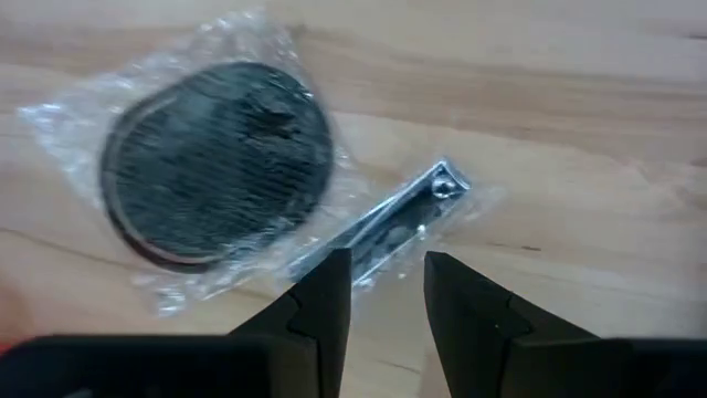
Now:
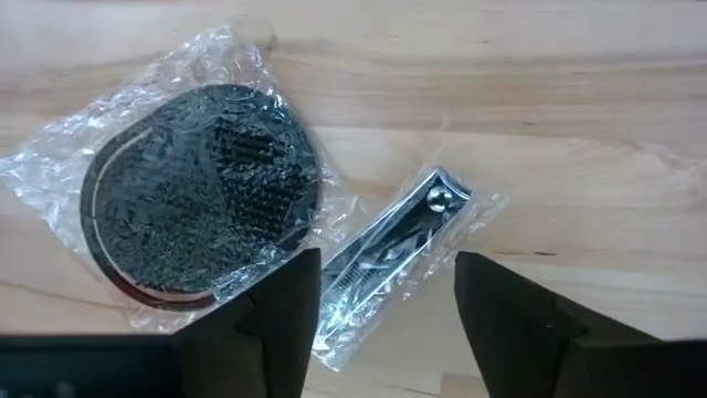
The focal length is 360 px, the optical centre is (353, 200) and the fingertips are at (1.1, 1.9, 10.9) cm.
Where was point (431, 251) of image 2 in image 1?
[428, 236]
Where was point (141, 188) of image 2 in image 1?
[163, 150]
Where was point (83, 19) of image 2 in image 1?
out of view
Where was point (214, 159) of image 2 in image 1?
[236, 130]
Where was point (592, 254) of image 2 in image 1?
[573, 252]
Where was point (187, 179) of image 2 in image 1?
[208, 146]
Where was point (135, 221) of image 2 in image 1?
[153, 181]
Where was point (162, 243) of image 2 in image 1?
[177, 205]
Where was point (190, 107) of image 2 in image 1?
[218, 80]
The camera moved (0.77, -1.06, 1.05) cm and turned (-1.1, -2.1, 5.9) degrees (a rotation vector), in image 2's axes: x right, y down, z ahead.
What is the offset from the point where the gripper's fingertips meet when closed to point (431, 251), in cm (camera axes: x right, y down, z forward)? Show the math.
Match in image 1: (428, 236)
Lens distortion: small
Without the rotation = (428, 236) rotated by (1.1, 2.1, -5.9) degrees = (445, 221)
Shift in y = 221 - 251 = -30 px
Pixels from centre = 221 - 200 = 21 px
Depth = (focal length * move down - pixels from centre * move ahead) / shift = (360 * (-1.06) - 21 * 1.05) / (-30) = (-381.6 - 22.05) / (-30) = -403.65 / (-30) = 13.5 cm
Right of the camera = (x - centre x) * depth / focal length = (431 - 353) * 13.5 / 360 = 2.9 cm
Down from the camera = (y - centre y) * depth / focal length = (251 - 200) * 13.5 / 360 = 1.9 cm
From the fingertips = (right, down, depth) - fingertips = (2.9, 1.9, 13.5) - (1.1, 1.9, 10.9) = (1.8, 0.0, 2.6) cm
Between the fingers? no
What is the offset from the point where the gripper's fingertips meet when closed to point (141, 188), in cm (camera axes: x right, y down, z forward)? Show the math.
Match in image 1: (163, 150)
Lens distortion: small
Without the rotation = (163, 150) rotated by (1.1, 2.1, -5.9) degrees = (175, 163)
Shift in x = 175 - 141 = 34 px
Pixels from centre = 175 - 353 = -178 px
Depth = (focal length * move right - pixels from centre * move ahead) / shift = (360 * 0.77 - (-178) * 1.05) / 34 = (277.2 - (-186.9)) / 34 = 464.1 / 34 = 13.7 cm
Right of the camera = (x - centre x) * depth / focal length = (141 - 353) * 13.7 / 360 = -8.1 cm
Down from the camera = (y - centre y) * depth / focal length = (188 - 200) * 13.7 / 360 = -0.5 cm
From the fingertips = (right, down, depth) - fingertips = (-8.1, -0.5, 13.7) - (1.1, 1.9, 10.9) = (-9.2, -2.4, 2.8) cm
Between the fingers? no
